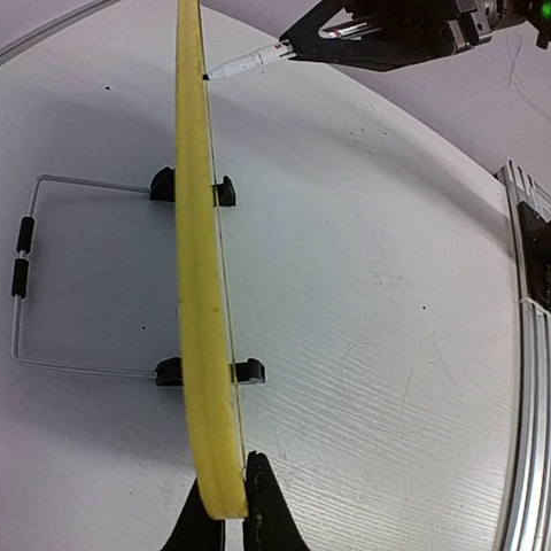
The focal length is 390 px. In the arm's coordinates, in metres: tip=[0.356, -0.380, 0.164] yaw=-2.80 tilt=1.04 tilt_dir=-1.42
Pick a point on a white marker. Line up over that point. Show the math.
White marker: pixel (280, 51)
Spot straight below the gripper: (166, 479)
Gap right in the picture ≈ 0.016 m
Gap up in the picture ≈ 0.189 m
Picture right, in the arm's axes = (cos(yaw), sin(yaw)) = (cos(-2.80), sin(-2.80)) = (-0.942, -0.335)
Picture up, in the arm's axes = (-sin(yaw), cos(yaw)) = (0.335, -0.942)
Move = gap right * picture right + gap up * picture up = 0.016 * (-0.942, -0.335) + 0.189 * (0.335, -0.942) = (0.048, -0.183) m
New position = tip + move = (0.356, -0.380) + (0.048, -0.183) = (0.404, -0.563) m
Distance to move = sqrt(0.048^2 + (-0.183)^2) = 0.189 m
Lined up before moving (within 0.02 m)? 0.189 >= 0.02, so no
